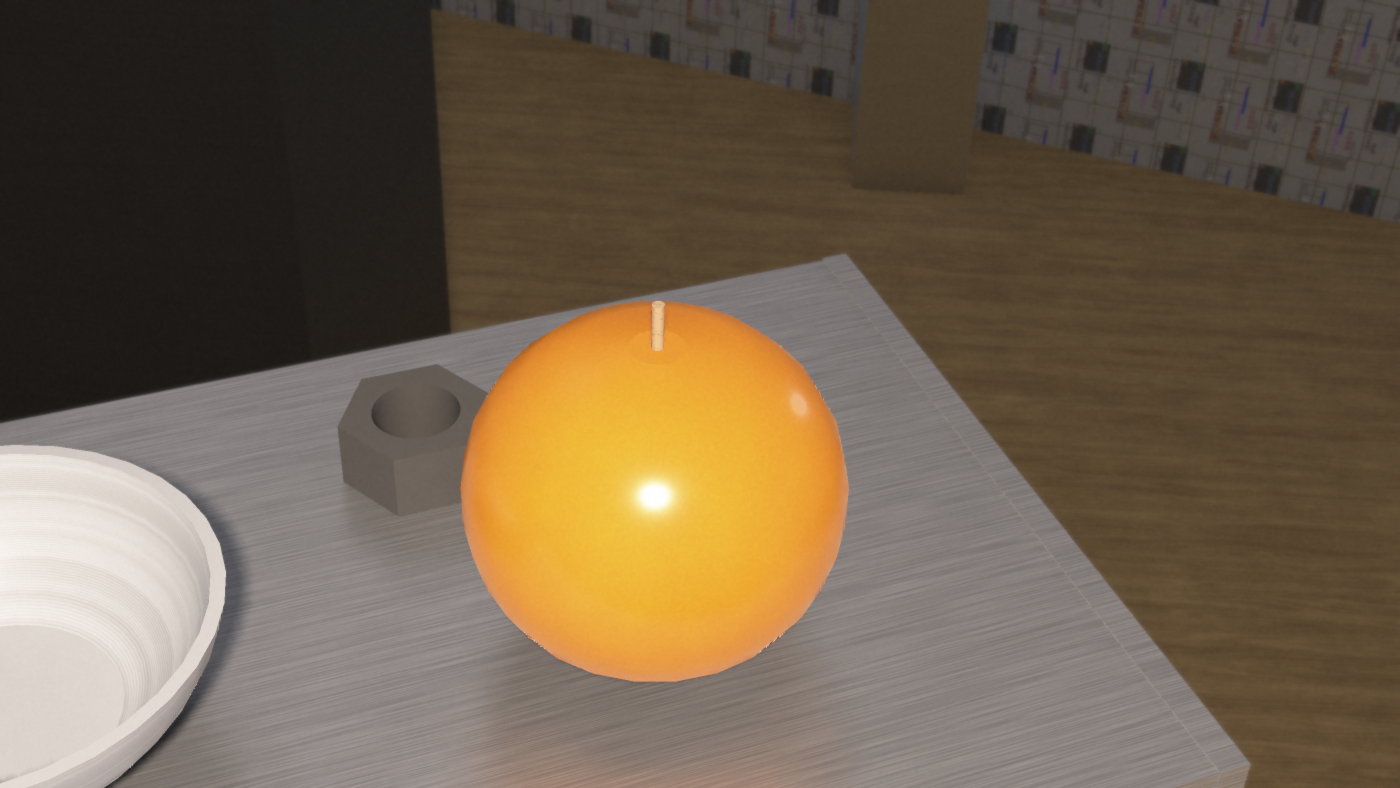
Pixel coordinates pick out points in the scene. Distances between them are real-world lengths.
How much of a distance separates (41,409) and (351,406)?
48.47 inches

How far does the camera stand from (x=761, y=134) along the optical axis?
3.324 metres

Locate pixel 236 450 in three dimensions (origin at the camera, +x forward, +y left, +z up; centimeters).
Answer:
(46.3, 11.1, -1.4)

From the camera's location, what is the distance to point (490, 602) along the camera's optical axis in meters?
0.425

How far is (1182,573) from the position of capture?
2476 mm

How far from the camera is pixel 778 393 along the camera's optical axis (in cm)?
37.7

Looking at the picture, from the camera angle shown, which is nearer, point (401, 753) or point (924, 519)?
point (401, 753)

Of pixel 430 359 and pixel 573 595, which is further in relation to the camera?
pixel 430 359

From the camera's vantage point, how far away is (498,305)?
290.1 cm

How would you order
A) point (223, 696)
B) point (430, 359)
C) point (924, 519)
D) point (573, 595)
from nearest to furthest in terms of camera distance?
point (573, 595)
point (223, 696)
point (924, 519)
point (430, 359)

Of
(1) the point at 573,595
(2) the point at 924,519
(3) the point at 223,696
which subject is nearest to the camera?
(1) the point at 573,595

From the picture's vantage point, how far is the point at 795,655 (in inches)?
16.33

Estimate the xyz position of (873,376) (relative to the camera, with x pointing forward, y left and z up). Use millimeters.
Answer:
(494, -44, 4)

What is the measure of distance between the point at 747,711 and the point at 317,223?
1191mm

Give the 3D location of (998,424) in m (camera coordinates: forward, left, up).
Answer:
(2.708, -0.419, -0.043)

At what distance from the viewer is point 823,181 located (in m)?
3.208

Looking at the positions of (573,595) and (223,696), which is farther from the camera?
(223,696)

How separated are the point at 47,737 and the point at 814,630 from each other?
16.0cm

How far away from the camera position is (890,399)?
1.596 feet

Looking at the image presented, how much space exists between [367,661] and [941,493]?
141 millimetres

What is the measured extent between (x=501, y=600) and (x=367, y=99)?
136.2 centimetres

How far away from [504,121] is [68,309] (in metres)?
1.859

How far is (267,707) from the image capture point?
399mm
